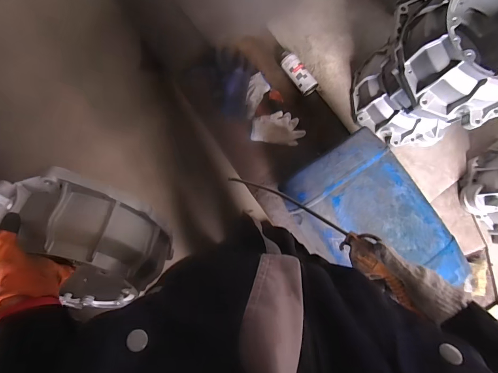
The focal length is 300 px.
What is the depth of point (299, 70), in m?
0.953
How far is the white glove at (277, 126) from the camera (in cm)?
96.4
